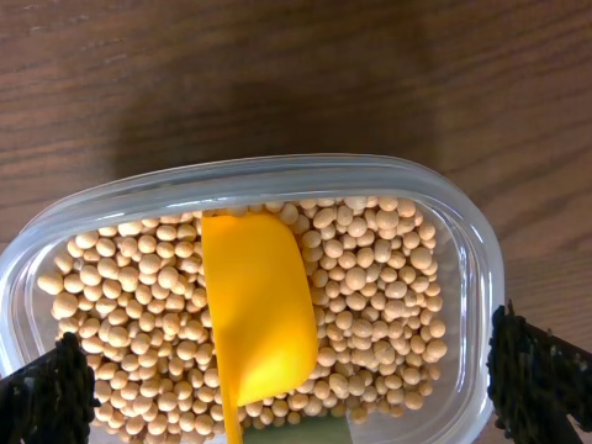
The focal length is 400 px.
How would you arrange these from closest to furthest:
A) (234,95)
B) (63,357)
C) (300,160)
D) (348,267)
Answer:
(63,357)
(300,160)
(348,267)
(234,95)

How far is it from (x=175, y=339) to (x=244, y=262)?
0.050 m

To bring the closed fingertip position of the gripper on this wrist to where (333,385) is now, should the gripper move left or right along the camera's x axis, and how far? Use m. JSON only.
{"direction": "right", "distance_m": 0.019}

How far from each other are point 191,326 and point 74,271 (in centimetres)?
4.5

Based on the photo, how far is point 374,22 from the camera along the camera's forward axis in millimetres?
168

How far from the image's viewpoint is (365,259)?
140mm

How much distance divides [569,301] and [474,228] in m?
0.139

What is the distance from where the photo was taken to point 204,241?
12.6 cm

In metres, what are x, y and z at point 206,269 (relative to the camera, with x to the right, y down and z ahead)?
(-0.028, 0.015, 0.125)

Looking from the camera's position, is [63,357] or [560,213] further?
[560,213]

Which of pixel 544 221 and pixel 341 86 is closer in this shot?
pixel 341 86

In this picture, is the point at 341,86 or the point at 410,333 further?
the point at 341,86

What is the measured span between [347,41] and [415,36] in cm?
2.9

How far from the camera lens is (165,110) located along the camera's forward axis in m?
0.171

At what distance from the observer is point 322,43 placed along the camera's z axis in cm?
16.9

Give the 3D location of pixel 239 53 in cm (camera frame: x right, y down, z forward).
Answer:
(-2.4, -7.1, 16.7)

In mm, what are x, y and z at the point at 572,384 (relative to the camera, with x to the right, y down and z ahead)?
(49, 29, 74)

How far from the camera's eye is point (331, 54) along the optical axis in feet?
0.559

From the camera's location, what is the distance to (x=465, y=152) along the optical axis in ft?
0.616

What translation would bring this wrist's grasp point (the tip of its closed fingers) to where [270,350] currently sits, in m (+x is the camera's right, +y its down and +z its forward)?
(-0.003, 0.007, 0.034)

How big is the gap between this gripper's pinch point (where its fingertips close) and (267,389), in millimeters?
44

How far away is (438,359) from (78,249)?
136 millimetres

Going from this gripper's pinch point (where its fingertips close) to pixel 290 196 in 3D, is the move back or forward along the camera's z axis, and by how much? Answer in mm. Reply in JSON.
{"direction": "forward", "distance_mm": 21}

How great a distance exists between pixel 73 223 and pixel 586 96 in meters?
0.216

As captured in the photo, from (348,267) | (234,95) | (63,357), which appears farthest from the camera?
(234,95)

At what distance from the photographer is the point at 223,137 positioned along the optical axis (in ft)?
0.580

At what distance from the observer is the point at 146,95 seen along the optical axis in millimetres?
169
